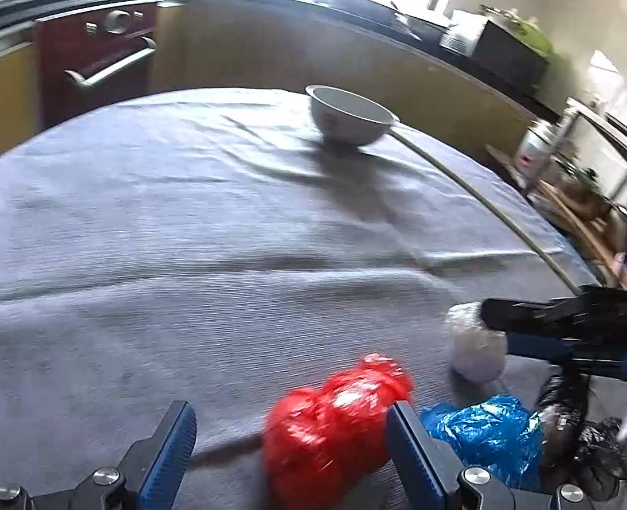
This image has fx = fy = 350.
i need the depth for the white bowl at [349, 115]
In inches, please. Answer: 15.2 inches.
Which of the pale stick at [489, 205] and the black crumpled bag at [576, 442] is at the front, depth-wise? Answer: The black crumpled bag.
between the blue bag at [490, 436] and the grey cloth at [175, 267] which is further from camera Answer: The grey cloth.
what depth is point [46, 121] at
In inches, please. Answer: 16.6 inches.
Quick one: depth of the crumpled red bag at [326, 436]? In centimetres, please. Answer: 12.2 centimetres.
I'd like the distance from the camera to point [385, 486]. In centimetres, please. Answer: 14.9 centimetres.
